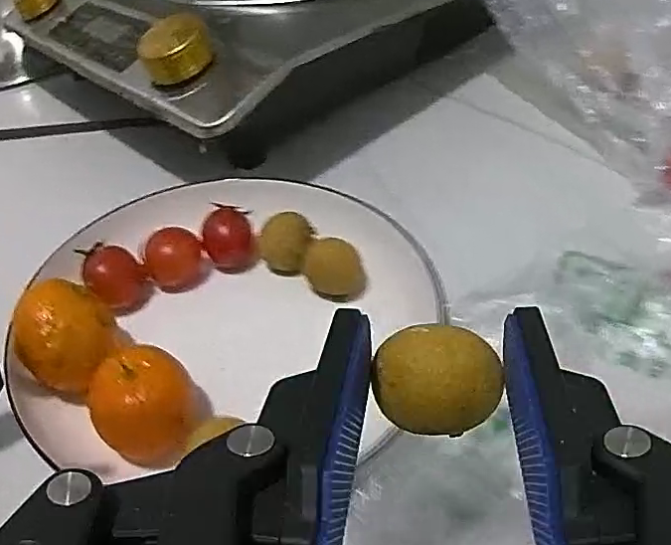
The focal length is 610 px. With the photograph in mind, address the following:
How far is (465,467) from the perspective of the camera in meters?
0.210

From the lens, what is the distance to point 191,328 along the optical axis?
0.265 metres

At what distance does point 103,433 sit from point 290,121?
0.233 m

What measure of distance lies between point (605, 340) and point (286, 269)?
0.475ft

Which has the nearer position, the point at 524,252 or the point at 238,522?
the point at 238,522

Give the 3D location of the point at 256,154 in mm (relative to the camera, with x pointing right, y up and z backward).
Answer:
(-48, 70, -366)

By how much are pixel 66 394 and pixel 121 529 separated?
17.7cm

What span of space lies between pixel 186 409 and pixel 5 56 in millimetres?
509

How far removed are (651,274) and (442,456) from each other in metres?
0.125

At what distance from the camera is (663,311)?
243mm

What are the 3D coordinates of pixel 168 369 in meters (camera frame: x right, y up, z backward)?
(-0.058, -0.035, -0.207)

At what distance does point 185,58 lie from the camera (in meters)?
0.294

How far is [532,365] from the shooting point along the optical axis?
100mm

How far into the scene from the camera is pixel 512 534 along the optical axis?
0.623ft

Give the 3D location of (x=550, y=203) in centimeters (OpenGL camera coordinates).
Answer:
(12.1, 3.7, -32.9)

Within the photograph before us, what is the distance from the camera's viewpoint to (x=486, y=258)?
29.9 centimetres

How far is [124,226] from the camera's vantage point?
287 millimetres

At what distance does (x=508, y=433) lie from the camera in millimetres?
219

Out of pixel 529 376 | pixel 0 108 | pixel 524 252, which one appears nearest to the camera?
pixel 529 376

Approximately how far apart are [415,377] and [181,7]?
34.2 cm

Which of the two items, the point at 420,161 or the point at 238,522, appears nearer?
the point at 238,522

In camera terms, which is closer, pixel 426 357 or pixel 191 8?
pixel 426 357

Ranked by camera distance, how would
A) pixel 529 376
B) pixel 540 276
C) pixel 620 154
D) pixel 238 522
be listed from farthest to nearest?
pixel 620 154 → pixel 540 276 → pixel 529 376 → pixel 238 522
